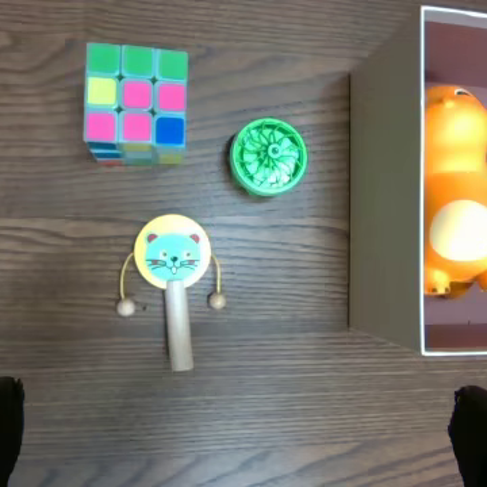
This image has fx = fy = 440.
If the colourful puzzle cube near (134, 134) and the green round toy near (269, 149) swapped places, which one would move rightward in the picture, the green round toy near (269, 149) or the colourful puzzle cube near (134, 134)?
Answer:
the colourful puzzle cube
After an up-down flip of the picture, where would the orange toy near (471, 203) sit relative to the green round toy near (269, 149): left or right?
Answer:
right
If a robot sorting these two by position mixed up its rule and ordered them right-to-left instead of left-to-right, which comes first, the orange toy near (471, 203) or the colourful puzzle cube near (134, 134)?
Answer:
the orange toy
